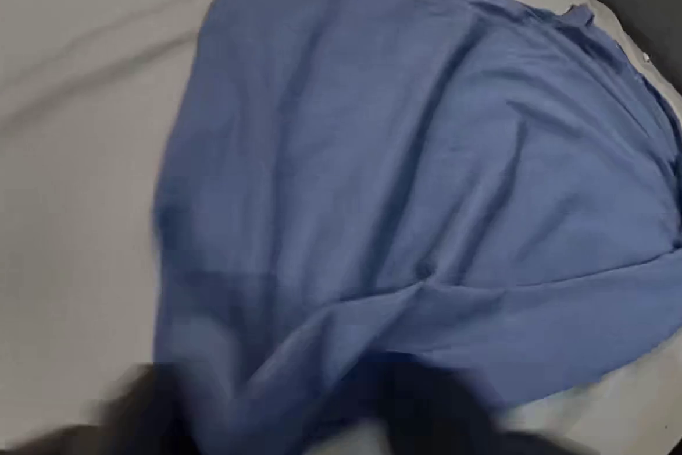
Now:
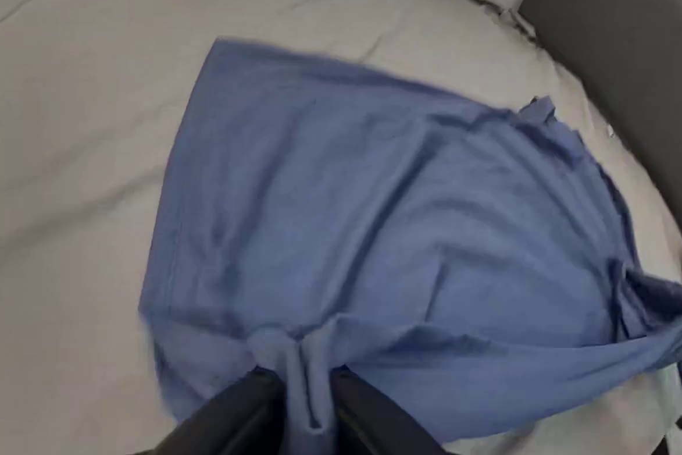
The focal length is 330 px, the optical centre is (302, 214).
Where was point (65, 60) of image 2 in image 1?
out of view
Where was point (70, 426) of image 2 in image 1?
[65, 327]
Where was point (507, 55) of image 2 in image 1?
out of view
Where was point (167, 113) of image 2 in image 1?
out of view
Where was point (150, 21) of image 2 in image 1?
out of view
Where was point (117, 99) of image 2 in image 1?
out of view
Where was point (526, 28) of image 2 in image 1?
out of view
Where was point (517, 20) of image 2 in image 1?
out of view
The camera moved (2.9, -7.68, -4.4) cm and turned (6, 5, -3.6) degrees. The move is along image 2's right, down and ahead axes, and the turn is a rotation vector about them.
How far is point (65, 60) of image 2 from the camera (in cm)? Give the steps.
Same point in image 1: out of view, so can't triangulate
Depth by eye ~ 32.4 cm
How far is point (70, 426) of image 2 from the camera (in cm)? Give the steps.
Same point in image 1: (65, 327)
Lens distortion: too large to triangulate
Depth by eye ~ 14.1 cm
